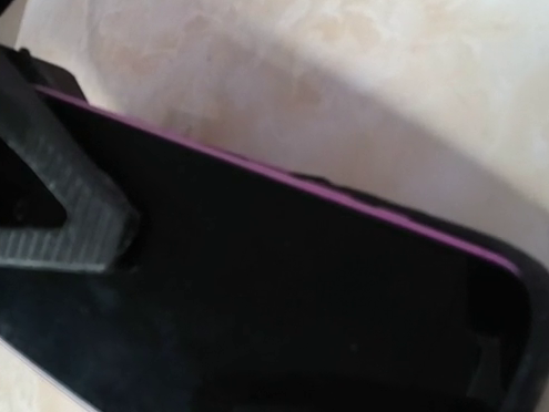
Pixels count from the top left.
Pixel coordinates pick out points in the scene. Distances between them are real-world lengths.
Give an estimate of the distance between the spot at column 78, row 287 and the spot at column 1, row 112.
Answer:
My estimate is 1.9 in.
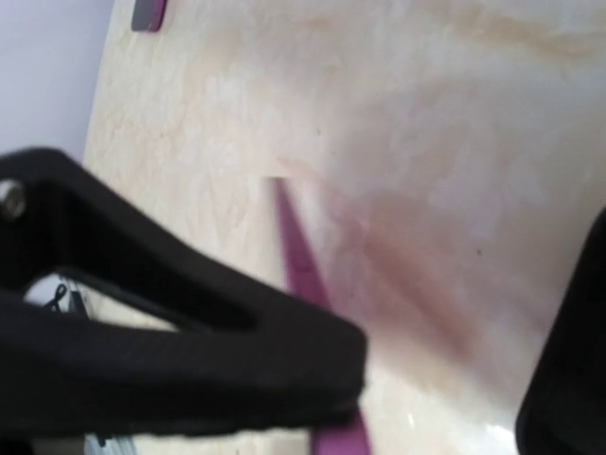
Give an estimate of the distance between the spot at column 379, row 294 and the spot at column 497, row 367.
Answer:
My estimate is 2.0 in.
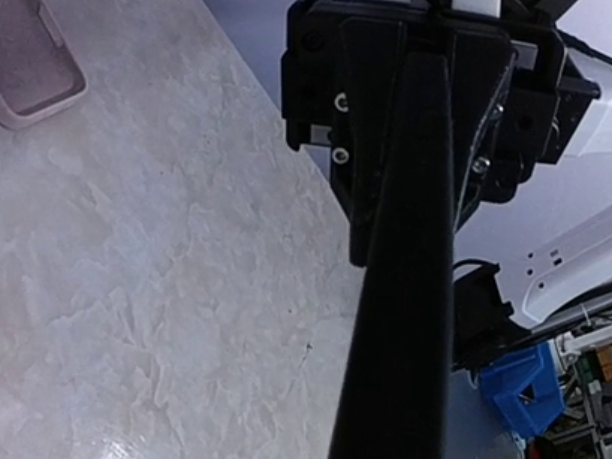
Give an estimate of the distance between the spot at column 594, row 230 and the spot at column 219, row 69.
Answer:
My estimate is 15.2 in.
